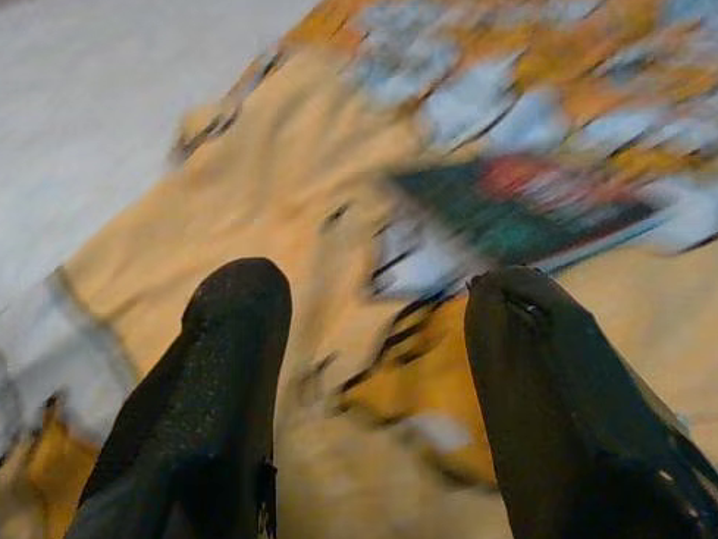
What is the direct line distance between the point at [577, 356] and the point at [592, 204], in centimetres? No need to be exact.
42 cm
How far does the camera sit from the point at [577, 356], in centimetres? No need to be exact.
7 cm
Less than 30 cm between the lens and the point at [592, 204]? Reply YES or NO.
NO
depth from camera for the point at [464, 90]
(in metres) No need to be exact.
0.66 m
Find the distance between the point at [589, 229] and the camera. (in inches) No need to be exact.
17 in
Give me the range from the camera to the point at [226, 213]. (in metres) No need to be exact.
0.47 m
